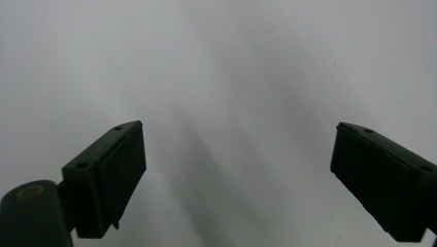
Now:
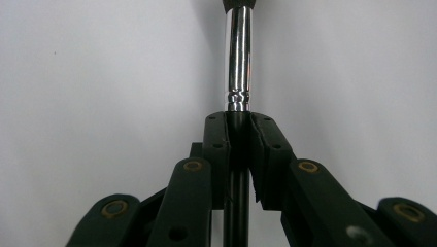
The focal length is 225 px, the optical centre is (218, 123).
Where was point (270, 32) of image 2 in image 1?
out of view
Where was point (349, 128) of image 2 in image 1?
[383, 32]
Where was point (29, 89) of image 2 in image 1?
[109, 23]
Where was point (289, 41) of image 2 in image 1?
out of view
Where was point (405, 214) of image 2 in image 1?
on the gripper
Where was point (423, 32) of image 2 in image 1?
out of view
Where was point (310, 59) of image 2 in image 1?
out of view
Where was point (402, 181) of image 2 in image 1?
[434, 74]
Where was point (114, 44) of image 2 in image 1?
out of view
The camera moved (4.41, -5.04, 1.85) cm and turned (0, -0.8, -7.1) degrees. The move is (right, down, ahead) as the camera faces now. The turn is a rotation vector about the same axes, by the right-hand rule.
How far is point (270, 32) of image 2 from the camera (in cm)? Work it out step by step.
Same point in image 1: out of view, so can't triangulate
Estimated depth ~ 12.7 cm
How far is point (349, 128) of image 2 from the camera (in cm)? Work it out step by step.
Same point in image 1: (383, 32)
Lens distortion: small
With the camera's turn undone = (383, 32) rotated by (0, 0.8, 7.1) degrees = (398, 53)
Shift in y = 53 - 128 = -75 px
Pixels from centre = 53 - 123 = -70 px
Depth = (focal length * move down - pixels from centre * move ahead) / shift = (225 * (-5.04) - (-70) * 1.85) / (-75) = (-1134 - (-129.5)) / (-75) = -1004.5 / (-75) = 13.4 cm
